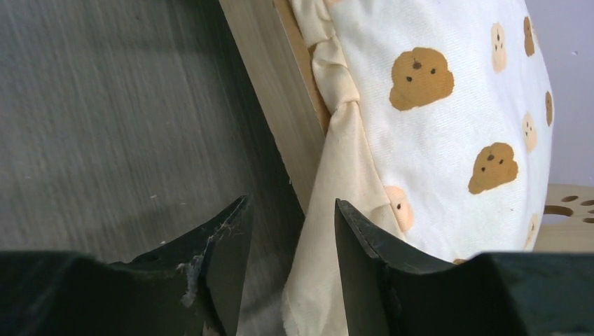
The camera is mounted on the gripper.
Compute the depth of pixel (445, 229) in camera coordinates. In cm, please. Reply in plain English. Answer: Along the camera's viewing axis, pixel (445, 229) is 19.4 centimeters out.
Tell me how far into the scene pixel (126, 121) sits, measured from the camera. In cm, please. Reply in plain English. Answer: Pixel (126, 121) has a depth from the camera of 22.0 centimeters.
nearer the camera? pixel (548, 247) or pixel (344, 135)
Reply in plain English. Answer: Of pixel (344, 135) and pixel (548, 247), the one nearer the lens is pixel (344, 135).
In terms of distance from the camera, does pixel (394, 109) exceed pixel (204, 204)? Return a boolean. Answer: false
Please determine how far apart pixel (204, 204) and pixel (346, 113) are. In cm, please. Reply in plain English. Answer: Going straight from pixel (204, 204) to pixel (346, 113) covers 14.4 centimeters.
Tell me how far into the scene pixel (346, 113) sits, measured from the camera. In cm, please. Reply in plain English. Answer: Pixel (346, 113) is at a depth of 17.3 centimeters.
